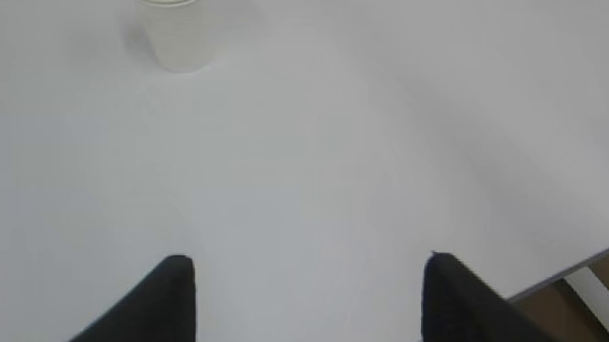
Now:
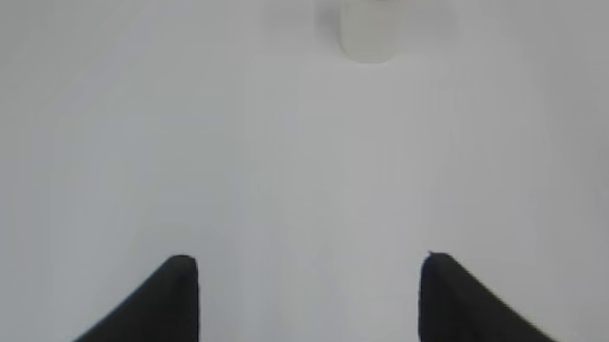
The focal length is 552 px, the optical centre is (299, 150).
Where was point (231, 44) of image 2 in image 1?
[39, 88]
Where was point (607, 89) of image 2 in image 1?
[404, 39]
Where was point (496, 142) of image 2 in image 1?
[326, 112]
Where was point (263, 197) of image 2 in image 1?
[119, 234]
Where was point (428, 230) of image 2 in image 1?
[288, 212]
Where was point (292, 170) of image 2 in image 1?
[141, 197]
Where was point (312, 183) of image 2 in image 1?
[166, 204]
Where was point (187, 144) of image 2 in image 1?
[19, 206]
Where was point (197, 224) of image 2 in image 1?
[54, 285]
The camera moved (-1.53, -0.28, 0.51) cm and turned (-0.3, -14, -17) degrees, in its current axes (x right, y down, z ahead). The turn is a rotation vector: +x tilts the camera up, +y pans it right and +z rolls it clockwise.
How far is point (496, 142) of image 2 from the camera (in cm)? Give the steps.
In image 1: (326, 112)
Lens distortion: small
Without the rotation = (326, 112) rotated by (0.3, 14, 17) degrees = (475, 138)
Parallax in x = 475 - 496 = -21 px
Pixels from centre = 475 - 299 = 176 px
Depth = (focal length * move right - pixels from centre * move ahead) / parallax = (552 * (-1.53) - 176 * 0.51) / (-21) = (-844.56 - 89.76) / (-21) = -934.32 / (-21) = 44.5 cm
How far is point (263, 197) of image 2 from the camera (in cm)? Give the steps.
In image 1: (119, 234)
Lens distortion: small
Without the rotation = (119, 234) rotated by (0.3, 14, 17) degrees = (243, 193)
Parallax in x = 243 - 263 = -20 px
Pixels from centre = 243 - 299 = -56 px
Depth = (focal length * move right - pixels from centre * move ahead) / parallax = (552 * (-1.53) - (-56) * 0.51) / (-20) = (-844.56 - (-28.56)) / (-20) = -816 / (-20) = 40.8 cm
